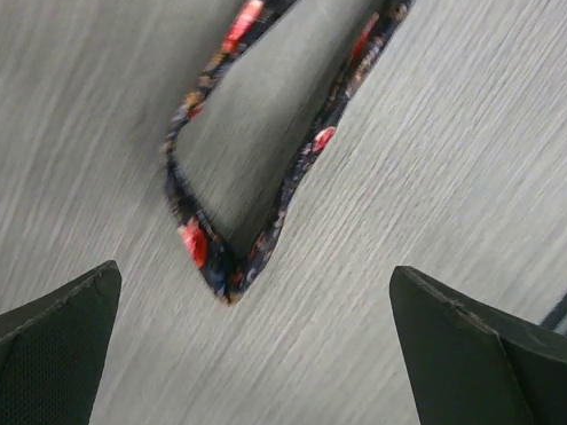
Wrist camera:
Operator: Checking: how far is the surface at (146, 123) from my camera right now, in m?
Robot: 0.183m
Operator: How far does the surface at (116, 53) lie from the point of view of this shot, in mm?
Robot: 172mm
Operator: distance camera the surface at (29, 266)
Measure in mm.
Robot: 195mm
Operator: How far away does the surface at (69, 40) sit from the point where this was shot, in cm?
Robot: 16.7cm
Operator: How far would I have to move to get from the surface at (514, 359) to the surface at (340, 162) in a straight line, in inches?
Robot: 5.3in
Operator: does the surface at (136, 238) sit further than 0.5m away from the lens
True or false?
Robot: false
